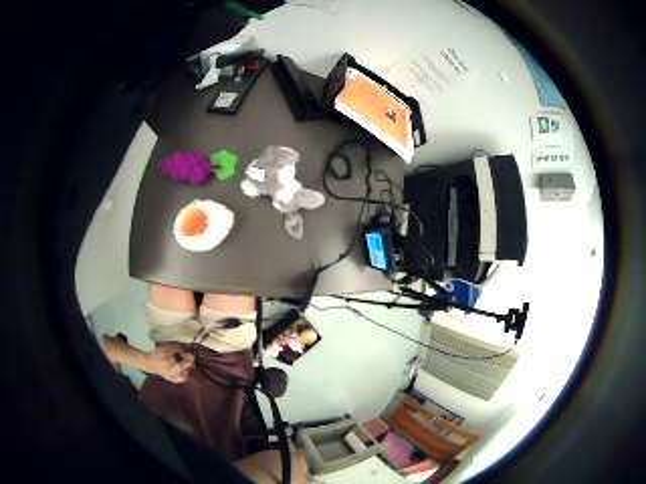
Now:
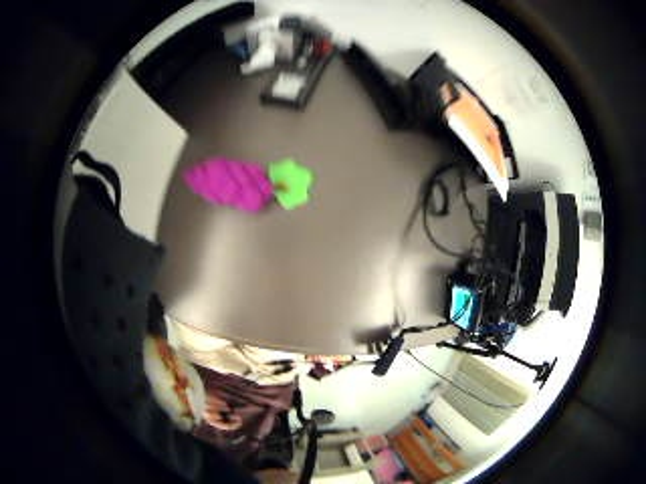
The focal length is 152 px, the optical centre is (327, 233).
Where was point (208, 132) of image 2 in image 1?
[171, 134]
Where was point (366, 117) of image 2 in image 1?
[283, 113]
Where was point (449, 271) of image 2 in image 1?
[362, 223]
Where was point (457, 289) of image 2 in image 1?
[368, 235]
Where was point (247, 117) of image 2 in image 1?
[198, 123]
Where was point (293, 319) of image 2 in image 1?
[227, 261]
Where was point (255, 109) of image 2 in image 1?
[202, 117]
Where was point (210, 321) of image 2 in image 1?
[169, 272]
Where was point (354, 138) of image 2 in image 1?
[271, 129]
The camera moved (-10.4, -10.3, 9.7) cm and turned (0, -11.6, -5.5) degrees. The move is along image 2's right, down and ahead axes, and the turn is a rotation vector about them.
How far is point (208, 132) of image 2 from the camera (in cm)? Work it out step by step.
In image 1: (171, 134)
Lens distortion: too large to triangulate
Depth by eye ≈ 20.9 cm
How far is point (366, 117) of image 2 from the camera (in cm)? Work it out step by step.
In image 1: (283, 113)
Lens distortion: too large to triangulate
Depth by eye ≈ 27.5 cm
